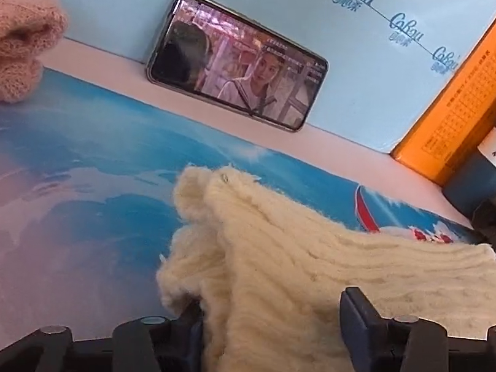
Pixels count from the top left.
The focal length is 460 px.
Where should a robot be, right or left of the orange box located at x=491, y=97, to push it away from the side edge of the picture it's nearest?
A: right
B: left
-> A
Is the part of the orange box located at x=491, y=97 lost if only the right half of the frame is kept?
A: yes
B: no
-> B
